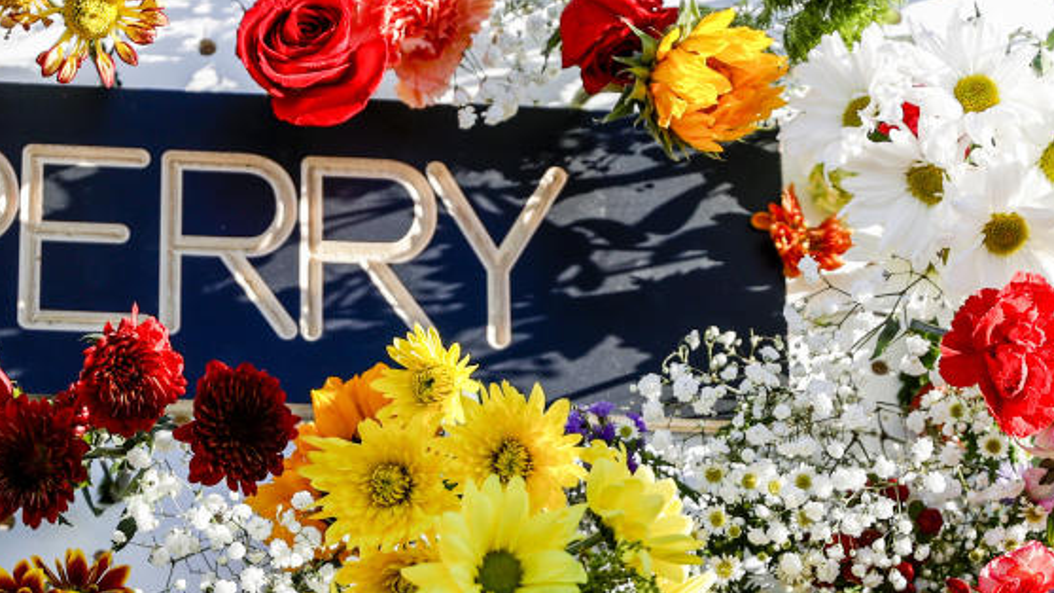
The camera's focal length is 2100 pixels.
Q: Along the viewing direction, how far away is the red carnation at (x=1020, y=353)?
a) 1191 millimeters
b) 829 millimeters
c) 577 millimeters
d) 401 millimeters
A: b)
